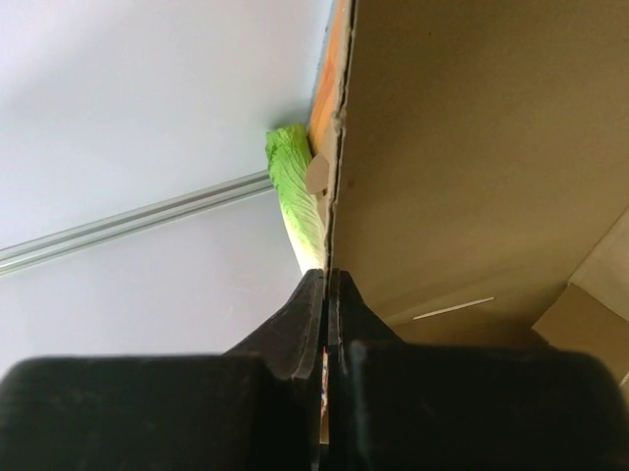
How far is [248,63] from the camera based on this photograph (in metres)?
0.57

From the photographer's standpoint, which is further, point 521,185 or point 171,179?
point 171,179

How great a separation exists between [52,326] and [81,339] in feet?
0.17

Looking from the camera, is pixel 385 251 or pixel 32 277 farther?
pixel 32 277

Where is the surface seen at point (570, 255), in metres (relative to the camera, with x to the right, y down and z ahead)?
(0.156, 0.012, 0.251)

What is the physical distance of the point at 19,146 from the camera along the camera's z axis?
539 millimetres

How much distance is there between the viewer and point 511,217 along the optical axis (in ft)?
0.64

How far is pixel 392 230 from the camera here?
0.549 feet

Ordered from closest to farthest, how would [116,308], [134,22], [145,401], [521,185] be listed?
[145,401] < [521,185] < [134,22] < [116,308]

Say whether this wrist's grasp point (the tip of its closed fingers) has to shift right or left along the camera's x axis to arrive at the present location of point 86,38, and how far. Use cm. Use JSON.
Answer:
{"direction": "left", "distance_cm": 23.9}

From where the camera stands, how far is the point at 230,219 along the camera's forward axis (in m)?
0.82

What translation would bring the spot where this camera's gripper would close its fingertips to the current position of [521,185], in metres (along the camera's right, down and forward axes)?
(0.094, -0.039, 0.035)

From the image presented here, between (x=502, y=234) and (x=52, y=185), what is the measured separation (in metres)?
0.64

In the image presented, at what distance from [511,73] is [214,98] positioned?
20.72 inches

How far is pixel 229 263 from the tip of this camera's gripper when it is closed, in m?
0.65

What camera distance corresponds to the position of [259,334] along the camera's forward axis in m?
0.09

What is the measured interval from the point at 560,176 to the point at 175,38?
1.488 feet

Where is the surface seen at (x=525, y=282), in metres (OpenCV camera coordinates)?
(0.125, 0.028, 0.246)

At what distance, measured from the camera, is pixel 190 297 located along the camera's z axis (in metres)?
0.75

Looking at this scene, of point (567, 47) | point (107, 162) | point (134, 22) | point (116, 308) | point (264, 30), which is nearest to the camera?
point (567, 47)

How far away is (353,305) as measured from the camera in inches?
4.28

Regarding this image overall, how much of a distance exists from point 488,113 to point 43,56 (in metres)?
0.48

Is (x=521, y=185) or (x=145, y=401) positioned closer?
(x=145, y=401)

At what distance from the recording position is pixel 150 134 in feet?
2.03

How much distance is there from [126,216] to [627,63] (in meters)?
0.77

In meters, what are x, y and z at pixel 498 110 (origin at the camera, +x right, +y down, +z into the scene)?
(0.068, -0.046, 0.152)

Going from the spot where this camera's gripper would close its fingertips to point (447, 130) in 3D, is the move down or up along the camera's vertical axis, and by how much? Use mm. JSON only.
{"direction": "up", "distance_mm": 54}
